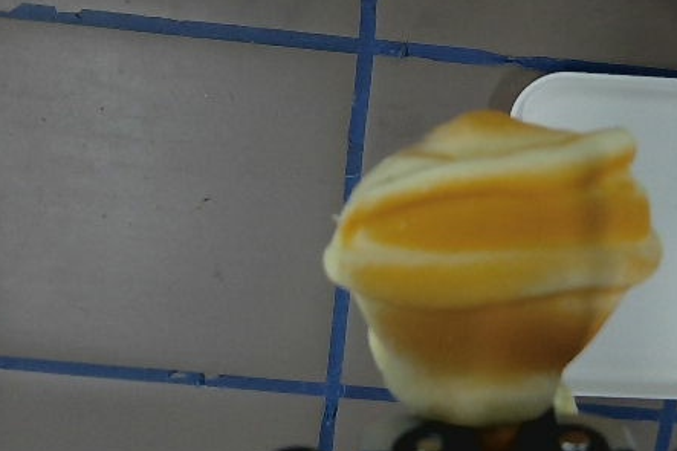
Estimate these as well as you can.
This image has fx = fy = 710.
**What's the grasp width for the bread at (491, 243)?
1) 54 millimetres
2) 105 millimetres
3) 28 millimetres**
1)

